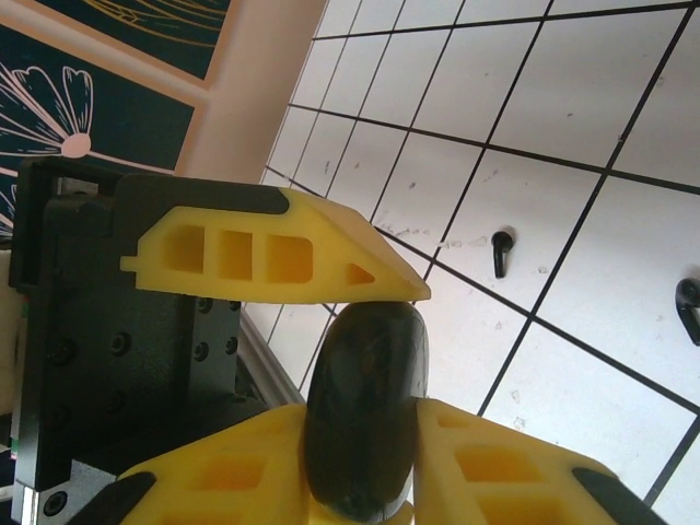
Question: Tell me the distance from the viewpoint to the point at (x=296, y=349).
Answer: Around 49.5 centimeters.

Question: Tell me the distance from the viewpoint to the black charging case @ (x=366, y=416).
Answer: Around 8.0 centimeters.

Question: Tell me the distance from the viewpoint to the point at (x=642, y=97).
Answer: Around 25.4 centimeters.

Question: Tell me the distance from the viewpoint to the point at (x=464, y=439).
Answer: Around 7.2 centimeters.

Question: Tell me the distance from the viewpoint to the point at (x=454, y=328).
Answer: Around 32.7 centimeters.

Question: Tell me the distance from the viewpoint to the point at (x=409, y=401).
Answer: Around 8.6 centimeters.

